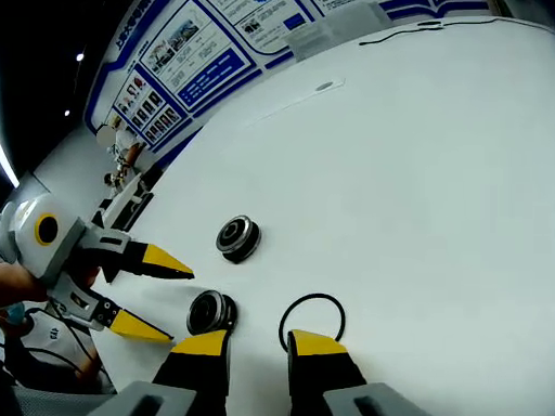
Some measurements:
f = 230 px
For point x=347, y=38 versus point x=398, y=281, the deeper object is point x=347, y=38.
From the camera's viewpoint, the farther of point x=356, y=102 and point x=128, y=51 is point x=128, y=51.
The range from the camera to point x=358, y=137 is 23.4 centimetres.
Point x=208, y=117 is at a depth of 254.7 centimetres.
The picture puts point x=145, y=83 at a depth of 225.8 centimetres.
